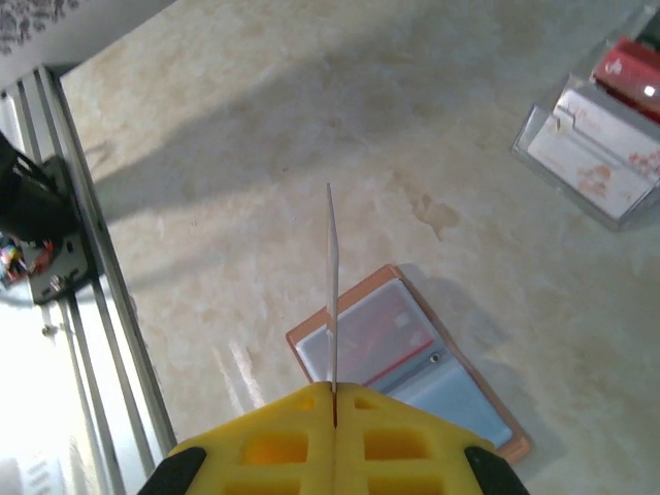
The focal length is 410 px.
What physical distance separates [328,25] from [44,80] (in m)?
0.438

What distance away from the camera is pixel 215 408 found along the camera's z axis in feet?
1.065

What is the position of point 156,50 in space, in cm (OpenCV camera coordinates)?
(-23.7, -27.5, 54.8)

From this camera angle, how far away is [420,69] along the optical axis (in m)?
0.407

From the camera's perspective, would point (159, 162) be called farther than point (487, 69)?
Yes

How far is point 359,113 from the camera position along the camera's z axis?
1.329ft

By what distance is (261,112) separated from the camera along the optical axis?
0.443 m

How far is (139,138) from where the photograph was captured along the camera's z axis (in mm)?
483

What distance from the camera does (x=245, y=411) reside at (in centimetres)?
31.7

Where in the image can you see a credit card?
(331,268)

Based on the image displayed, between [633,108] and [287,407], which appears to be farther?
[633,108]

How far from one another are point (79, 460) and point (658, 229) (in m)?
0.489

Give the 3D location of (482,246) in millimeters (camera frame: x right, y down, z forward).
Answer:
(119, -4, 318)

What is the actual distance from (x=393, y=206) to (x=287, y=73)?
0.720 feet

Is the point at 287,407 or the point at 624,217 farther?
the point at 624,217

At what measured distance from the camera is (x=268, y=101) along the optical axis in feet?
1.468

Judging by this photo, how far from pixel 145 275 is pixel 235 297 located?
0.105 m

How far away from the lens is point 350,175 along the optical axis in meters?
0.378
